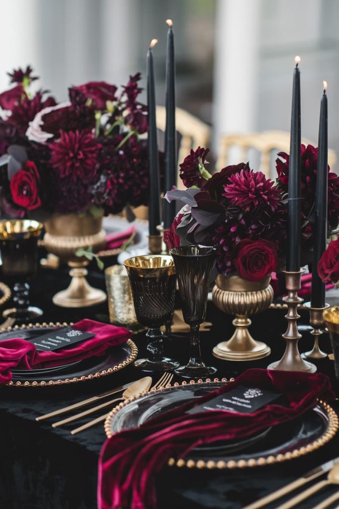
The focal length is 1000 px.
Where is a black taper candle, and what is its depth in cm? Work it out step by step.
Pixel: (319, 208)
Opposite edges: (316, 305), (324, 81)
Apparent size = √((324 - 316)² + (305 - 81)²) = 224 px
True size ≈ 34.6 cm
Depth = focal length · true size / apparent size = 1000 · 34.6 / 224 = 154.5 cm
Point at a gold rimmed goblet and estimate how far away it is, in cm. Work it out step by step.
Pixel: (153, 304)
Opposite edges: (150, 254), (158, 369)
Apparent size = √((158 - 150)² + (369 - 254)²) = 115 px
True size ≈ 17.9 cm
Depth = focal length · true size / apparent size = 1000 · 17.9 / 115 = 155.7 cm
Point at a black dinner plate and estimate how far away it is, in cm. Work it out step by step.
Pixel: (229, 448)
Opposite edges: (119, 409), (321, 436)
Apparent size = √((321 - 119)² + (436 - 409)²) = 204 px
True size ≈ 27.3 cm
Depth = focal length · true size / apparent size = 1000 · 27.3 / 204 = 133.8 cm
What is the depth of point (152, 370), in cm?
158.1
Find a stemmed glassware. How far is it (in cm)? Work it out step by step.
Pixel: (194, 300)
Opposite edges: (193, 245), (195, 378)
Apparent size = √((195 - 193)² + (378 - 245)²) = 133 px
True size ≈ 20.0 cm
Depth = focal length · true size / apparent size = 1000 · 20.0 / 133 = 150.4 cm
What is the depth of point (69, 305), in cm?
196.4
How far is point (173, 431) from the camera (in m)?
1.294
